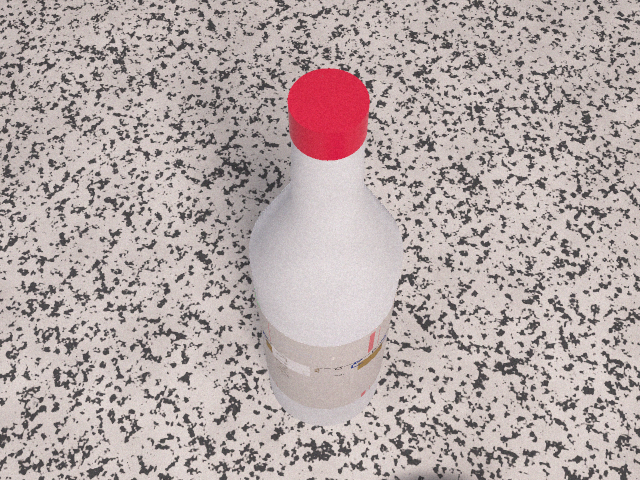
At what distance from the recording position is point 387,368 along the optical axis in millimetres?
555

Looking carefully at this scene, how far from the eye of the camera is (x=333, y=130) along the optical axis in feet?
0.93

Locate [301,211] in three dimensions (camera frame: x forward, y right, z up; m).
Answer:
(0.337, -0.008, 0.012)

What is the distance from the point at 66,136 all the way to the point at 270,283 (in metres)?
0.35

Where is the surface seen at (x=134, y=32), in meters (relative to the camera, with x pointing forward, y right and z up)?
(0.703, -0.164, 0.184)

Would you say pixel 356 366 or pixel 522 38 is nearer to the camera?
pixel 356 366

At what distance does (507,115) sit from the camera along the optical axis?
2.165 feet

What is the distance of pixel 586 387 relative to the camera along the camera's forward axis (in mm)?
549

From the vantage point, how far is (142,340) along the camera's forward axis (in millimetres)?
565

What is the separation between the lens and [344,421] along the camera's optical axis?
536mm

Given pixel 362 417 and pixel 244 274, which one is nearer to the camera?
pixel 362 417

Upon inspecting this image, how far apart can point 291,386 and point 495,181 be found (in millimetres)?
255

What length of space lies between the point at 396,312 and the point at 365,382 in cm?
10.2

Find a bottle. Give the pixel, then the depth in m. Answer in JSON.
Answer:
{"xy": [325, 259], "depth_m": 0.350}

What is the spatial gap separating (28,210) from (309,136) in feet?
1.30

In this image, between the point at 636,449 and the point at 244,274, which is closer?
the point at 636,449

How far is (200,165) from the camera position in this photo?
636mm

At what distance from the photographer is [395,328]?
1.869 ft
